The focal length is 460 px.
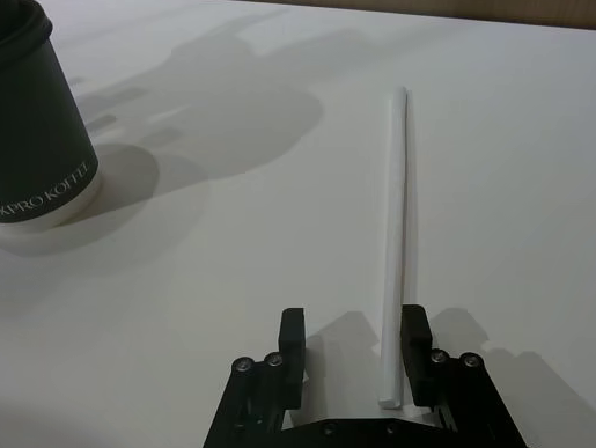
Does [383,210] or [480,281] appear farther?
[383,210]

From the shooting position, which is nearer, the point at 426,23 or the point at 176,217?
the point at 176,217

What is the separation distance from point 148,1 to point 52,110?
0.340m

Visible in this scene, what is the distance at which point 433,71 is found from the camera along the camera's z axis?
315 millimetres

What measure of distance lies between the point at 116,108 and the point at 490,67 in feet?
0.878

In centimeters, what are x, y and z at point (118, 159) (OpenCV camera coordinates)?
(-11.2, -4.0, 29.0)

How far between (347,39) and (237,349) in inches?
10.96

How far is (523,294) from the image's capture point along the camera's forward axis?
7.15 inches

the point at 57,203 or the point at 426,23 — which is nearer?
the point at 57,203

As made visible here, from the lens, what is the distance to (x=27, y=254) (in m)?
0.239

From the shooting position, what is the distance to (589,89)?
0.276m

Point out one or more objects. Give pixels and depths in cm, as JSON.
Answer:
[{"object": "straw", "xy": [391, 218], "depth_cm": 22.1}, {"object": "white table", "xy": [551, 183], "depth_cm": 22.4}]

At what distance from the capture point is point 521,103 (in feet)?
0.902

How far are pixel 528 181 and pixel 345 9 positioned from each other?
0.859ft

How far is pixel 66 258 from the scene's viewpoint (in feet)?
0.761

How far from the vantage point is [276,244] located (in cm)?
21.9

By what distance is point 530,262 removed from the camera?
0.192 metres

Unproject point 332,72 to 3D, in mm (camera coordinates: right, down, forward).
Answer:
(26, -111, 333)
